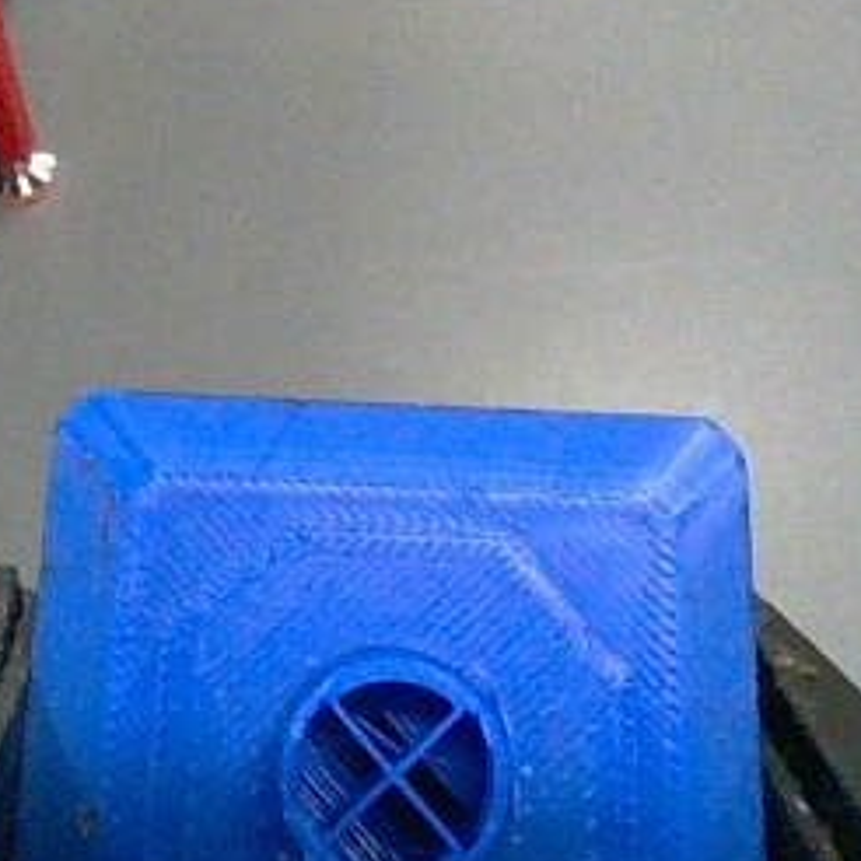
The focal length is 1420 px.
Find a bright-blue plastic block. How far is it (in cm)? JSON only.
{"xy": [386, 792], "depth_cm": 7.5}
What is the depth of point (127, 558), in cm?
8.0
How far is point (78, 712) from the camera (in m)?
0.08
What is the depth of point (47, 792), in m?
0.08
